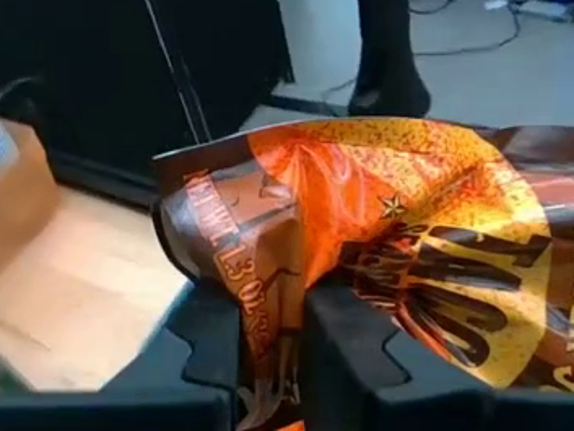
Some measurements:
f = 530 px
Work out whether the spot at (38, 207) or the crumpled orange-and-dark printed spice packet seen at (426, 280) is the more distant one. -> The spot at (38, 207).
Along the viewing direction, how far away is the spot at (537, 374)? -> 105 millimetres.
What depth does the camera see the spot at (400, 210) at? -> 100 millimetres.
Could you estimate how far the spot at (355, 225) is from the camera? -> 97 millimetres.
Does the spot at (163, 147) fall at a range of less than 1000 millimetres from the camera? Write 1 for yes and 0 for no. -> 0
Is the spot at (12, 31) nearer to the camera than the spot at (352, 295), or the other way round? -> The spot at (352, 295).
